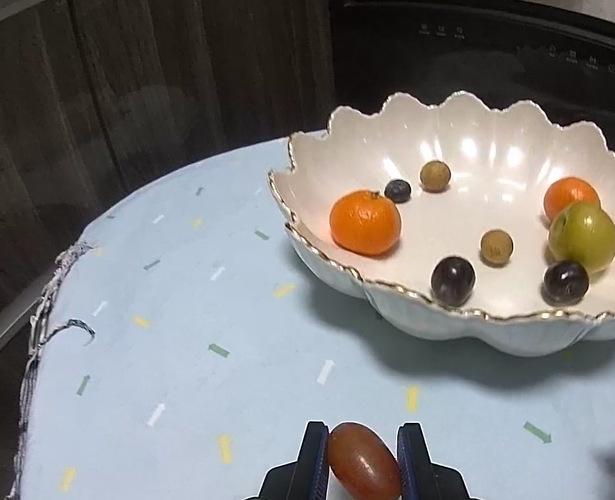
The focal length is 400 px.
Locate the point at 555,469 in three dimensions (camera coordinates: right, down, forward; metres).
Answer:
(0.112, 0.096, 0.134)

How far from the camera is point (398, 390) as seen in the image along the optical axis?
0.186 meters

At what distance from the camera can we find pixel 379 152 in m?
0.332

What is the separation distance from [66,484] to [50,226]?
0.355 m

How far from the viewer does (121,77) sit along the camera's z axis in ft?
1.414

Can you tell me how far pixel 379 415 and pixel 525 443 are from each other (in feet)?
0.242

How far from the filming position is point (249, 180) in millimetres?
389

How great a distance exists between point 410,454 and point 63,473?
0.636 feet

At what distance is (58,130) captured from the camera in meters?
0.391

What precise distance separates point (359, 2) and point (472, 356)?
59.0cm

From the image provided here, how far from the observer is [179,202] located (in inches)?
14.99

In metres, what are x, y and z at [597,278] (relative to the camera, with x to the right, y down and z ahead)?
(0.191, 0.010, 0.213)

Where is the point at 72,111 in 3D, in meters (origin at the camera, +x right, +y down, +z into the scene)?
(-0.280, -0.178, 0.396)

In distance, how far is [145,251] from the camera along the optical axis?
319 mm

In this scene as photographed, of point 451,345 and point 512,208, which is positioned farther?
point 512,208

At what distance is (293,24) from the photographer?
612 millimetres

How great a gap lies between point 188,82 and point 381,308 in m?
0.480

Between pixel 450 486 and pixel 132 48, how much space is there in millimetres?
537

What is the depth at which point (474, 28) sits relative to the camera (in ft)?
1.533

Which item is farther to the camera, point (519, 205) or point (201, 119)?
point (201, 119)

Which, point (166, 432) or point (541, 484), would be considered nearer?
point (541, 484)

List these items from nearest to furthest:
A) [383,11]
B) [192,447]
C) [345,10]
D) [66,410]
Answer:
[192,447] → [66,410] → [383,11] → [345,10]

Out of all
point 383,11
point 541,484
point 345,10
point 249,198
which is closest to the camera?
point 541,484
